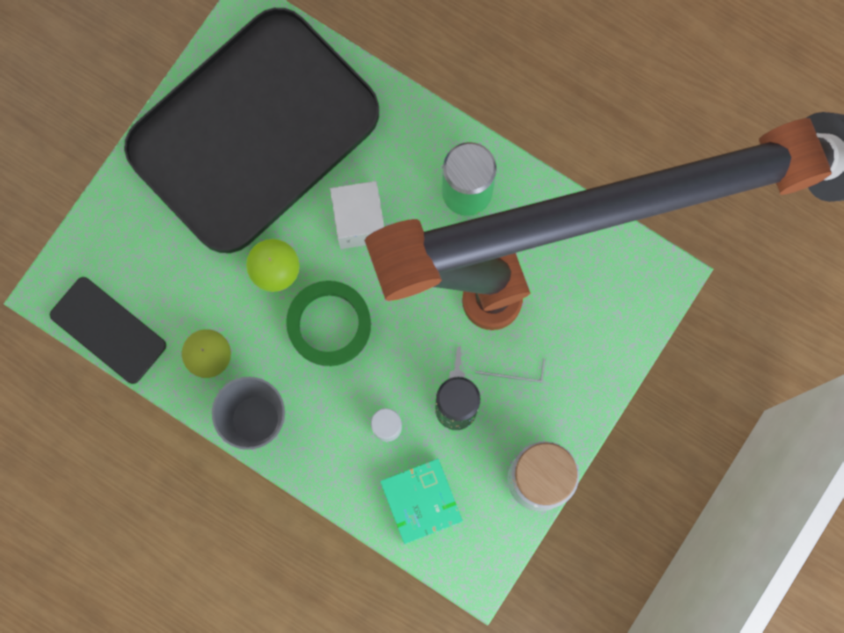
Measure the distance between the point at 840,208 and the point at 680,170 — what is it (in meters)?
1.127

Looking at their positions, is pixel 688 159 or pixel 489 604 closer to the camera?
pixel 489 604

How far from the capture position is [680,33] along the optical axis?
261.7 centimetres

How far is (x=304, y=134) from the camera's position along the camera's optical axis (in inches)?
76.39

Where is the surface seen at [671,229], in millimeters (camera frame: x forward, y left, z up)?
(2559, -431, 150)

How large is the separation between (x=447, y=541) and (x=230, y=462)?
28.76 inches

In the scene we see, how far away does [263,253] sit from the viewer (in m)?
1.855

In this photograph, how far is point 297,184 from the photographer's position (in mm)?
1929

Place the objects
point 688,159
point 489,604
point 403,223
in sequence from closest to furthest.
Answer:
point 403,223, point 489,604, point 688,159

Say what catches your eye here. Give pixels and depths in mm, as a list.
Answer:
- hex key [516, 377]: 1886 mm

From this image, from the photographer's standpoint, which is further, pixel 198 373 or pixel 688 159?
pixel 688 159

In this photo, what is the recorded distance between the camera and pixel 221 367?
1.853 metres

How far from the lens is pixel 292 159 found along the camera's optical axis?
1935 millimetres

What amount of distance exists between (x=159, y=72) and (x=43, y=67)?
0.673 ft

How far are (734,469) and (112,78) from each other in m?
1.264

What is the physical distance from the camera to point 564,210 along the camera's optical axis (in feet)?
4.888

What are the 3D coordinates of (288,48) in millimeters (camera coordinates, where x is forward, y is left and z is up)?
(1960, 176, 354)

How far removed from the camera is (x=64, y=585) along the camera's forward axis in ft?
8.071
